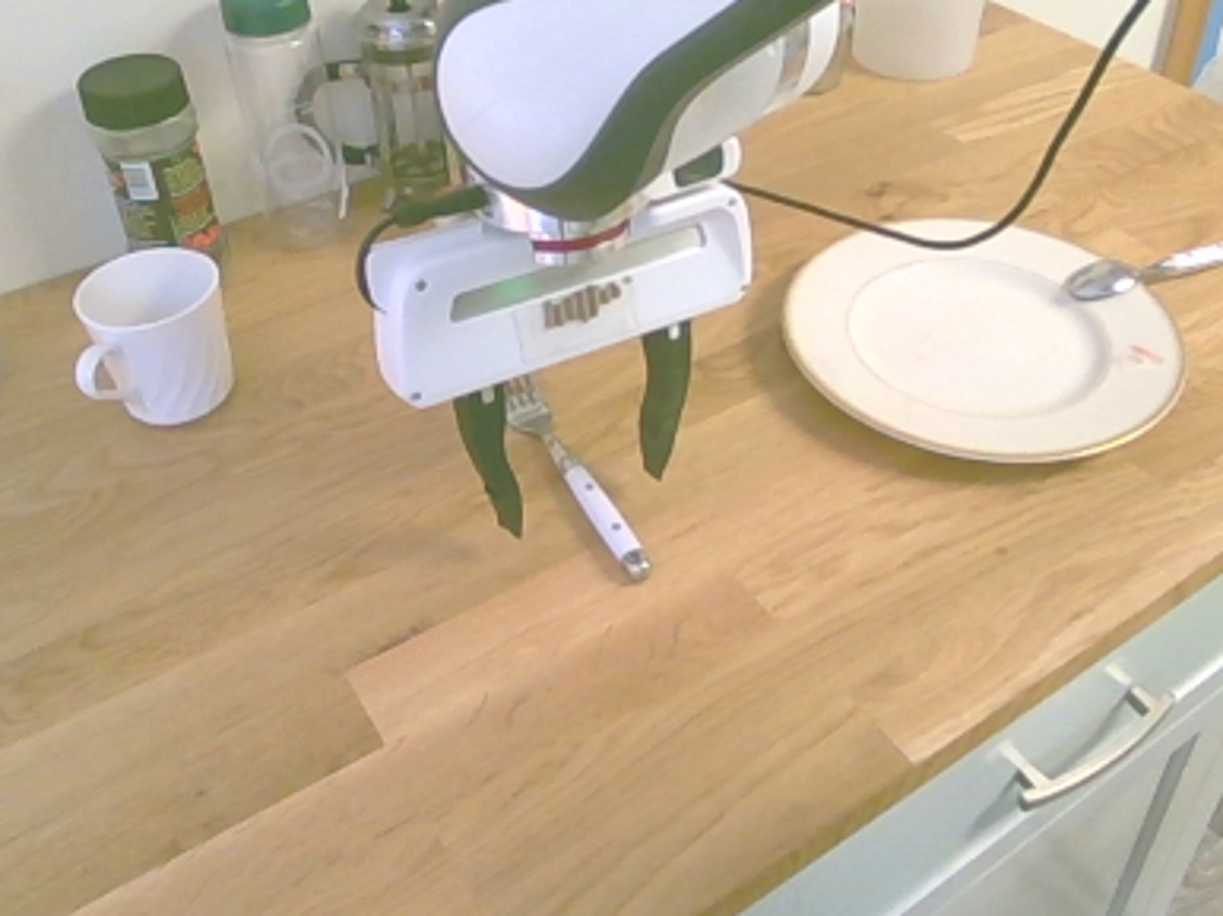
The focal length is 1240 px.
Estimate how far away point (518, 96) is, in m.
0.414
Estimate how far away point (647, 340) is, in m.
0.657
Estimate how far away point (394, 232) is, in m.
0.562
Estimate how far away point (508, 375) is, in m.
0.615
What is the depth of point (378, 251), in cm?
56.2
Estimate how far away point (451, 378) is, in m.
0.590
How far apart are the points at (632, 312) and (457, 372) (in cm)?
9.6
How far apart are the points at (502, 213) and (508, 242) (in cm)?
1.5
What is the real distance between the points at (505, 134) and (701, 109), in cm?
7.0
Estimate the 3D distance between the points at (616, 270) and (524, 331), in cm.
5.5
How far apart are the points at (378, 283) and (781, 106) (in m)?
0.202
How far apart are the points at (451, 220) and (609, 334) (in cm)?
10.5
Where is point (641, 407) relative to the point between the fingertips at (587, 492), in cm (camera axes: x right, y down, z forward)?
3.0, -4.7, 0.3
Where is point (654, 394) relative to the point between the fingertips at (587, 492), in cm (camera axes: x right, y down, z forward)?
3.6, -5.5, -1.6
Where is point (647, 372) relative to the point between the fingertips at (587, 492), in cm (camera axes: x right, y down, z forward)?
3.3, -6.7, -1.7
